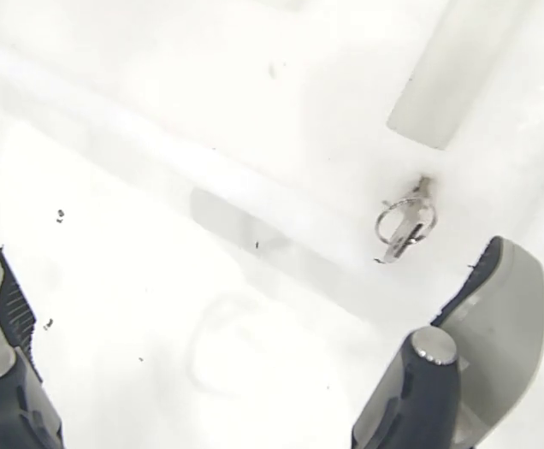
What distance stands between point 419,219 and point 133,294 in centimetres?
17.1

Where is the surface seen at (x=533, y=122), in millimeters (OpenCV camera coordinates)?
(87, -34, 144)

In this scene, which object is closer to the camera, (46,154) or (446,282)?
(446,282)

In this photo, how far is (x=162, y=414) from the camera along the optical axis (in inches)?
10.01

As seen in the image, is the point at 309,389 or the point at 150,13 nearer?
the point at 150,13

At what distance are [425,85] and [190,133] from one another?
95mm

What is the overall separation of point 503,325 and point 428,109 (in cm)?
9.3

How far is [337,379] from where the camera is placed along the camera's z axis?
21.4 centimetres

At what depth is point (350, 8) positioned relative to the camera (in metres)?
0.155

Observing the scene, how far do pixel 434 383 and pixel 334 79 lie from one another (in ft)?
0.388

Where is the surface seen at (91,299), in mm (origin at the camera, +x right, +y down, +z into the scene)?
(-119, 50, 254)

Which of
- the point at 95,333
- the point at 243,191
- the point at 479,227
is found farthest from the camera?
the point at 95,333

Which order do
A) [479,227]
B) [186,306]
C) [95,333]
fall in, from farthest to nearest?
[95,333], [186,306], [479,227]

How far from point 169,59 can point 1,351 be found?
139 mm

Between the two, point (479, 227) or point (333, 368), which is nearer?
point (479, 227)

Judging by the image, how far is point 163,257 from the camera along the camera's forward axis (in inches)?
9.15

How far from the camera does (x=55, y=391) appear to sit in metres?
0.281

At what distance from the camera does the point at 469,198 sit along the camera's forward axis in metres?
0.152

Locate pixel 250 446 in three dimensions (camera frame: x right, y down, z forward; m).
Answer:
(-0.014, 0.133, 0.239)

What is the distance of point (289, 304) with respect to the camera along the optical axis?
0.705 ft

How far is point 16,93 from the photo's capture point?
244 millimetres

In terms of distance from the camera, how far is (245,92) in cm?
16.9

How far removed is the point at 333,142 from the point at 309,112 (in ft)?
0.050
